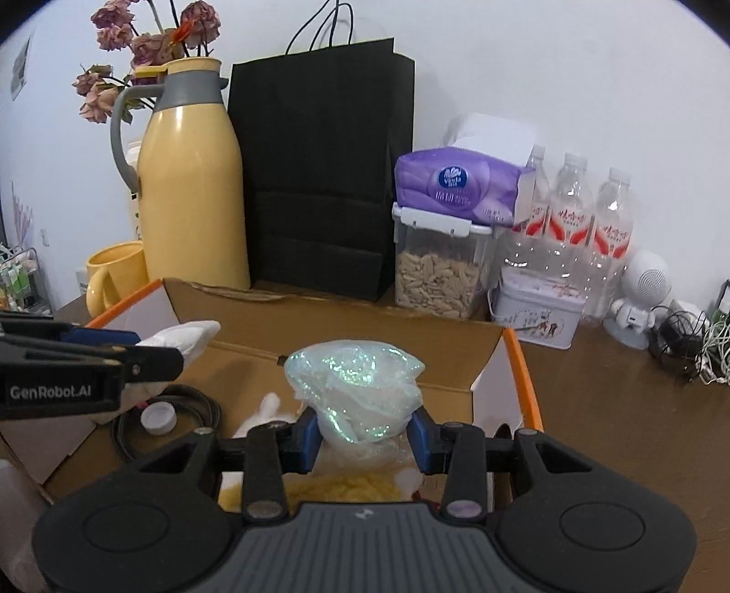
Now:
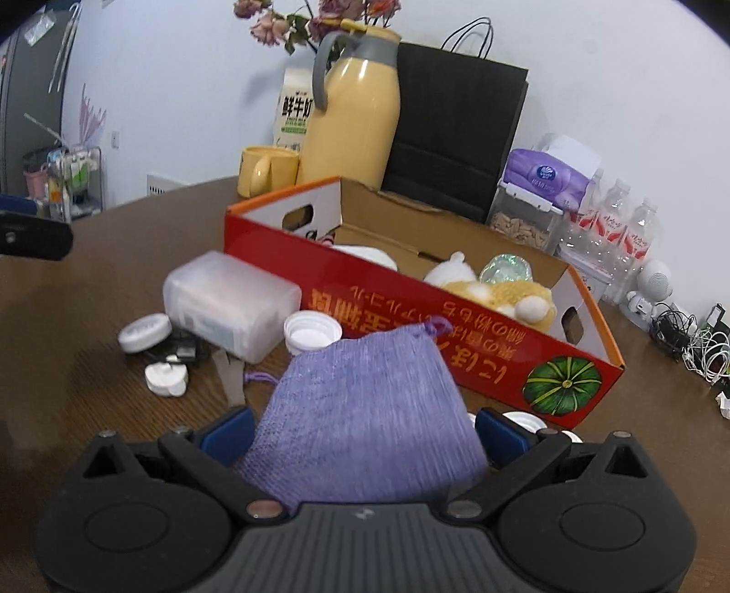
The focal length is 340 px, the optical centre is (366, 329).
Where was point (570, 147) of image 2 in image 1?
[488, 128]
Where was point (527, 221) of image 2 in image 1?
[445, 253]
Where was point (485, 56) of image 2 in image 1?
[353, 45]
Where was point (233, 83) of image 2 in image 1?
hidden
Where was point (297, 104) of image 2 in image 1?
hidden
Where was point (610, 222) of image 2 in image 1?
[569, 219]
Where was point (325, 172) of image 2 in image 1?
[166, 267]
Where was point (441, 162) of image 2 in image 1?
[315, 203]
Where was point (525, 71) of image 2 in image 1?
[390, 41]
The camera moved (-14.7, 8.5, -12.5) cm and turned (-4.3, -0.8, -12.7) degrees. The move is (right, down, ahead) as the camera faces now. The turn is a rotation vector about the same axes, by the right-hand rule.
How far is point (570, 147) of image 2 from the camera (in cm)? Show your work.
Match in image 1: (488, 128)
Lens distortion: too large to triangulate
Estimated depth ≈ 43.6 cm
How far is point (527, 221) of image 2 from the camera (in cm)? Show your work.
Match in image 1: (445, 253)
Lens distortion: too large to triangulate
Estimated depth ≈ 47.5 cm
